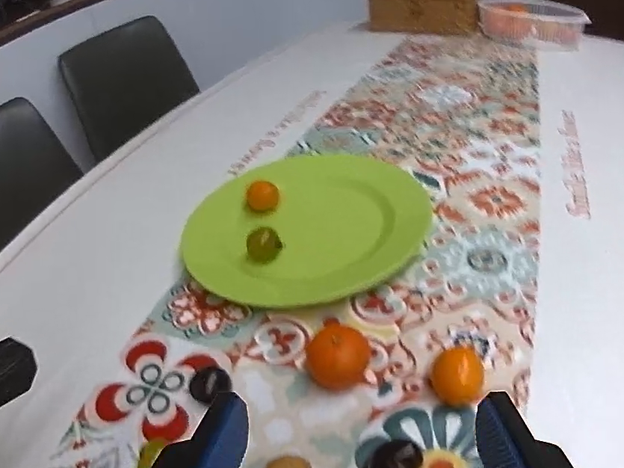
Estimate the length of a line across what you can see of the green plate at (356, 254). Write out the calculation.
Real size ≈ 21.8 cm
Opposite edges: (181, 262), (431, 200)
Size in pixels = √((431 − 181)² + (262 − 200)²) = 258 px
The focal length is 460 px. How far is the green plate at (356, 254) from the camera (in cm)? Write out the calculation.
Distance = focal length × real size ÷ size in pixels = 460 × 21.8 ÷ 258 = 38.9 cm
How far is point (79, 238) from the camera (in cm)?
44.7
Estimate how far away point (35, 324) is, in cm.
34.8
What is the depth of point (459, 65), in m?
0.76
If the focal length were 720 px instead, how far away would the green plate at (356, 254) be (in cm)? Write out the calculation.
Distance = focal length × real size ÷ size in pixels = 720 × 21.8 ÷ 258 = 60.8 cm
